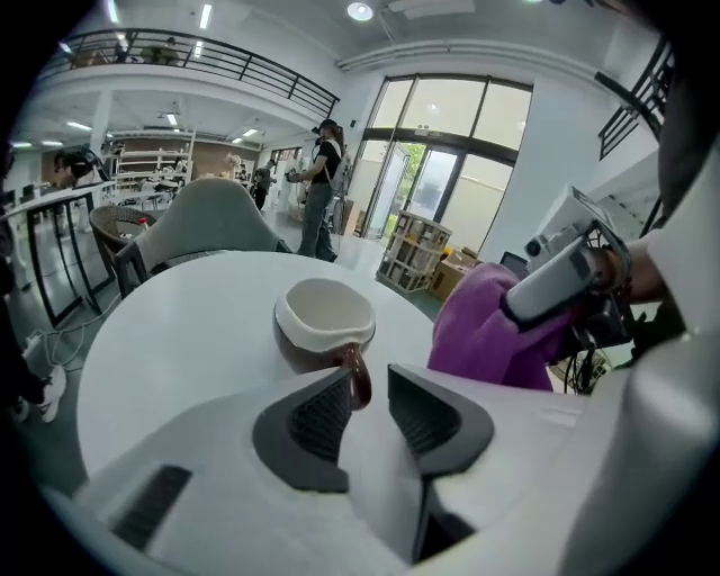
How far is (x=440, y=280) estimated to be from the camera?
277.6cm

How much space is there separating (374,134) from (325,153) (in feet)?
10.868

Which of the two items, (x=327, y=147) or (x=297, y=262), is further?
(x=327, y=147)

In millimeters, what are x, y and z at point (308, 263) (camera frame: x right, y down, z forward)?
(-142, -52, 400)

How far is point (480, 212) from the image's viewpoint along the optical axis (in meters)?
2.830

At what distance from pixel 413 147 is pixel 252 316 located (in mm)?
4564

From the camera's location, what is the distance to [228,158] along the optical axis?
1407mm

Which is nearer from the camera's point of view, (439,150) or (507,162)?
(507,162)

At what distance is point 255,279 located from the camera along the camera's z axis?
0.284 m

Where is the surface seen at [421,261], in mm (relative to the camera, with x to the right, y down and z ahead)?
(827, -358, 2521)

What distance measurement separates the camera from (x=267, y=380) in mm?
156

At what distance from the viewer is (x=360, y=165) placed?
3.951 meters

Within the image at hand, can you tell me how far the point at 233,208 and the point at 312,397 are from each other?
0.739 meters

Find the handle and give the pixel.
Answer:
(360, 378)

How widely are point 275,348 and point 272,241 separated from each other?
1.727ft

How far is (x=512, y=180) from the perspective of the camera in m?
2.217

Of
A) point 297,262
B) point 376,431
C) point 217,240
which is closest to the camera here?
point 376,431

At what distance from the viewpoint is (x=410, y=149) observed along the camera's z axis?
3.275 meters

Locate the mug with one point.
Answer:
(324,323)
